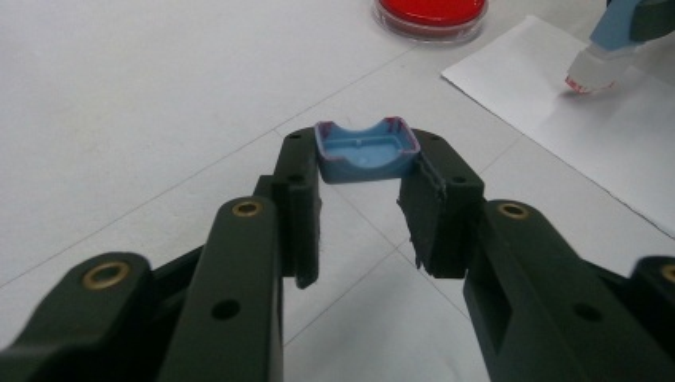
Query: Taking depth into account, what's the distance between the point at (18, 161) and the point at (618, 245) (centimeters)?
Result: 29.0 centimeters
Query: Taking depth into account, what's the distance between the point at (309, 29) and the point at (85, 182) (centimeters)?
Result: 16.7 centimeters
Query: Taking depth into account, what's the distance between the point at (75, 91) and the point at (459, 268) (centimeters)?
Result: 23.1 centimeters
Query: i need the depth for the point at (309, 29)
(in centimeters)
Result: 24.1 centimeters
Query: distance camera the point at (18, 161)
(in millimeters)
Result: 172 millimeters
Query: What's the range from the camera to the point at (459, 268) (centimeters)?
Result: 9.0 centimeters
